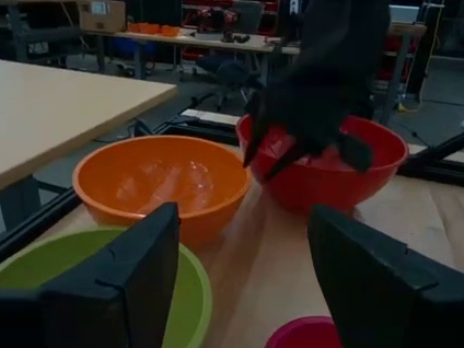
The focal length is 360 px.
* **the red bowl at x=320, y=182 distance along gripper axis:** 311 millimetres
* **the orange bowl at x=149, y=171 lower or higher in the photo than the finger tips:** higher
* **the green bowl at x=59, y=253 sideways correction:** 169 millimetres left
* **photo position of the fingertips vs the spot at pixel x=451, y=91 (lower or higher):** lower
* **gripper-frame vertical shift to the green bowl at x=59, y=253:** 150 millimetres down
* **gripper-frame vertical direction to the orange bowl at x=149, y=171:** down
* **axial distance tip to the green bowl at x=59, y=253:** 199 millimetres
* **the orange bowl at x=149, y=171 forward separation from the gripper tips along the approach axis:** 408 millimetres
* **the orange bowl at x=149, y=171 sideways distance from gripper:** 119 millimetres left
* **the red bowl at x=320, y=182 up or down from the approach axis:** down
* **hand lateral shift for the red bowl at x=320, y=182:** 115 millimetres right
